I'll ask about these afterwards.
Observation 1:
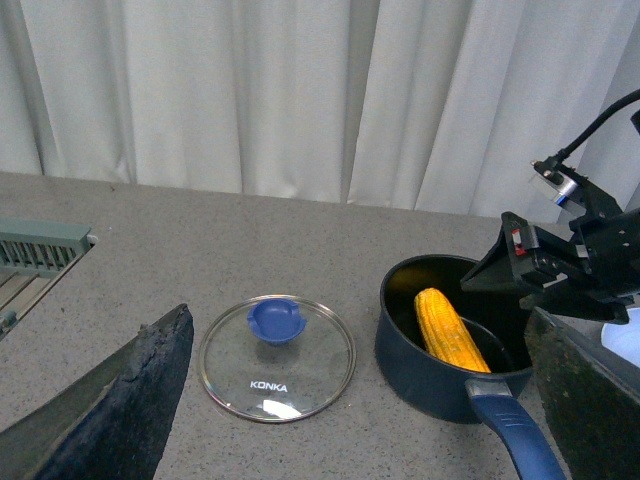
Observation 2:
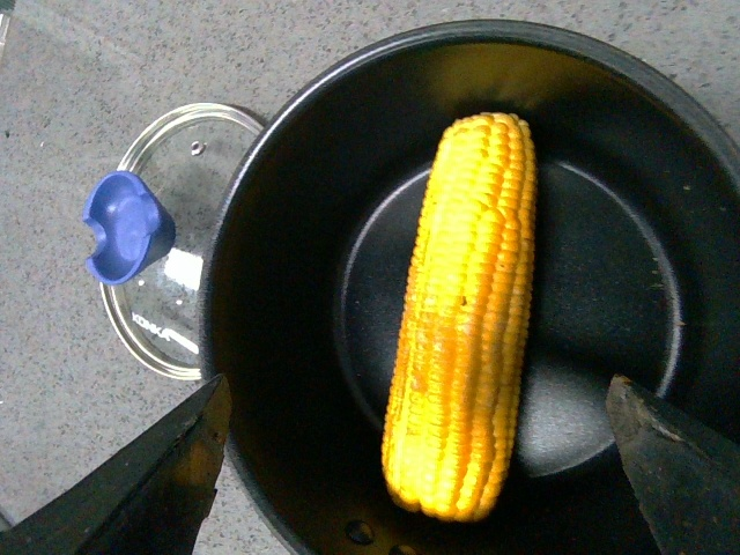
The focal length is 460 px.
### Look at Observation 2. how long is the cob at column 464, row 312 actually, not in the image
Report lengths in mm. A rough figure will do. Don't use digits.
One hundred fifty-three millimetres.

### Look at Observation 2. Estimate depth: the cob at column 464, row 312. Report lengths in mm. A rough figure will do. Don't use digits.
One hundred sixty-six millimetres.

